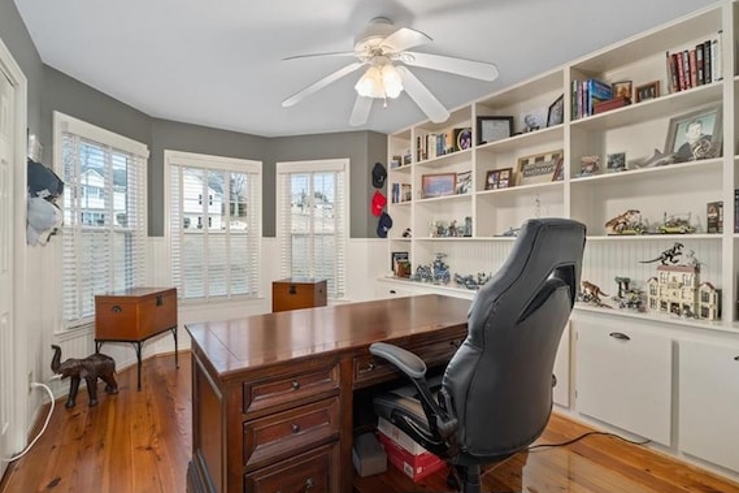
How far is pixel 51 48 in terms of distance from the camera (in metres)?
2.43

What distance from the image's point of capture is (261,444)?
123 centimetres

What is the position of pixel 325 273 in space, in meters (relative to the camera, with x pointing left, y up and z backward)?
(0.53, -0.32, -4.43)

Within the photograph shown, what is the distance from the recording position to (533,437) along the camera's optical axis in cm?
133

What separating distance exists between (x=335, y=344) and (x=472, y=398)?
53 cm

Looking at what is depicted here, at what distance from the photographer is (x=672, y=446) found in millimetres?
2104

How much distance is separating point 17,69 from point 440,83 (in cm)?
273

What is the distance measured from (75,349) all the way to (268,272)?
196 cm

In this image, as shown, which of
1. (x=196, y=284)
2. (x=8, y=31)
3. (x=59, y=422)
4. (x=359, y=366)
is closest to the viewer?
(x=359, y=366)

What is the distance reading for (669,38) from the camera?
2.28 meters

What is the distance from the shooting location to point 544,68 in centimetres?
277

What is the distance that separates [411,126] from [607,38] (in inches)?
78.3

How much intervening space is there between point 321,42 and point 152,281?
294 cm

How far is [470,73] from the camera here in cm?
194

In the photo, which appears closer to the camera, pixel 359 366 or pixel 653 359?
pixel 359 366

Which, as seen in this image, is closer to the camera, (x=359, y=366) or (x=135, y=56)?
(x=359, y=366)

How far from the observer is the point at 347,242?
436 centimetres

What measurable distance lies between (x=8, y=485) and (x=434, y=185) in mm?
3783

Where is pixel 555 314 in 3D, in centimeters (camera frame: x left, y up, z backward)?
(-63, -23, -127)

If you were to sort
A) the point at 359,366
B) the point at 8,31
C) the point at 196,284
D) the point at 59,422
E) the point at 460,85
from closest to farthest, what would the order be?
the point at 359,366 < the point at 8,31 < the point at 59,422 < the point at 460,85 < the point at 196,284

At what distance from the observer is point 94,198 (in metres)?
3.15

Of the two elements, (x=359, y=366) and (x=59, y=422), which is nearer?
(x=359, y=366)

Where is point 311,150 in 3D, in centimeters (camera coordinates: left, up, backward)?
(70, 115, -442)
